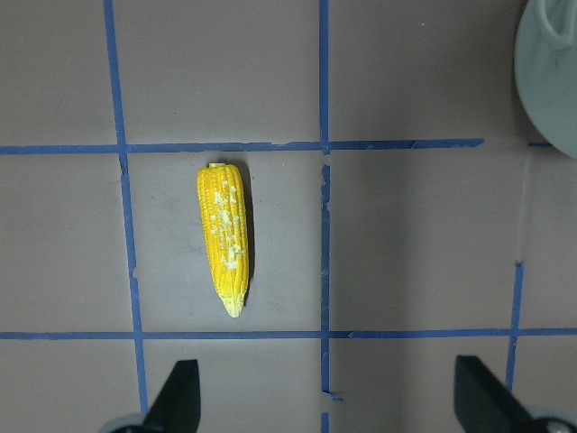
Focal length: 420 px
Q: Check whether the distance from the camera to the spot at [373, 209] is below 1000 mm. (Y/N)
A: Y.
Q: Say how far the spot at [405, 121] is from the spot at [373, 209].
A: 107 mm.
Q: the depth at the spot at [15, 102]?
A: 477 mm.
